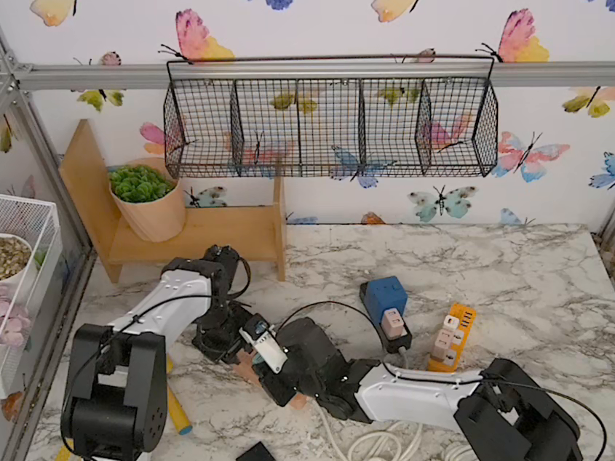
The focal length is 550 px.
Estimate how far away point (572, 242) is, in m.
1.217
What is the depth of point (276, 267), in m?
1.123
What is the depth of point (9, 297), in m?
0.665
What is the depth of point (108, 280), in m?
1.140
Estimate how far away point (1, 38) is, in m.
0.906
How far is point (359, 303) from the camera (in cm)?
111.2
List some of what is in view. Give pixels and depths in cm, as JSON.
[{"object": "black wire basket", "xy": [439, 115], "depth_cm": 100.1}, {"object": "potted green plant", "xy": [148, 194], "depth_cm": 103.1}, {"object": "pink plug adapter", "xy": [393, 326], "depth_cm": 98.8}]
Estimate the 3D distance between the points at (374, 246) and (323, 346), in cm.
50.0
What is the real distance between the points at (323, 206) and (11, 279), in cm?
70.9
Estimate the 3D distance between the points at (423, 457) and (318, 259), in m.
0.478
